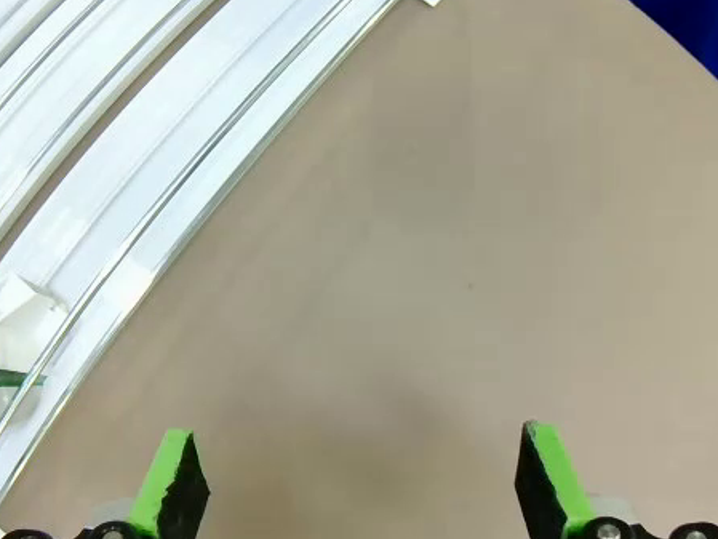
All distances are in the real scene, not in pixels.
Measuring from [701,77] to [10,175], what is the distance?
0.400 m

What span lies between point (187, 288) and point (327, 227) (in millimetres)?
68

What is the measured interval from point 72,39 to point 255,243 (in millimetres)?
145

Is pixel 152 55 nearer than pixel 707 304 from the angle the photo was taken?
Yes

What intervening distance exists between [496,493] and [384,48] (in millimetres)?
225

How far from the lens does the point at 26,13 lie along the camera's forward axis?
254 millimetres

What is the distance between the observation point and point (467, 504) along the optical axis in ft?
0.816

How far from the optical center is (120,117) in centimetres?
25.2

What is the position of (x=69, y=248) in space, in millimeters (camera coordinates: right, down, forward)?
(-129, -9, 238)

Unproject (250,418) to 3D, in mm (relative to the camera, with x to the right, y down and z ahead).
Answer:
(-47, 64, 243)

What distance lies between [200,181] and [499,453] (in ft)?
0.604

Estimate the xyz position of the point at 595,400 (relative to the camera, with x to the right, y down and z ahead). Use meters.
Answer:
(0.116, 0.065, 0.266)

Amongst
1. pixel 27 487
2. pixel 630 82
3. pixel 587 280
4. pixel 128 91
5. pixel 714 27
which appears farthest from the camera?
pixel 714 27

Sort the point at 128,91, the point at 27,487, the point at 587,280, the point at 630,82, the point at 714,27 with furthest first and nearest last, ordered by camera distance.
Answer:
the point at 714,27 > the point at 630,82 > the point at 587,280 > the point at 128,91 > the point at 27,487

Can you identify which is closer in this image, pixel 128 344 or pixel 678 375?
pixel 128 344

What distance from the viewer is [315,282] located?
0.843 feet

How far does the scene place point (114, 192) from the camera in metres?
0.245

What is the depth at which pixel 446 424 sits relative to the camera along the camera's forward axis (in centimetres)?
25.4

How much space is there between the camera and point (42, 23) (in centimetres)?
25.5

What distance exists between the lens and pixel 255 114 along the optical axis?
262mm

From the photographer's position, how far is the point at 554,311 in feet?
0.888

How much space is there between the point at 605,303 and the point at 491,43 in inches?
5.89

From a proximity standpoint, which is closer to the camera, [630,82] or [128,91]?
[128,91]
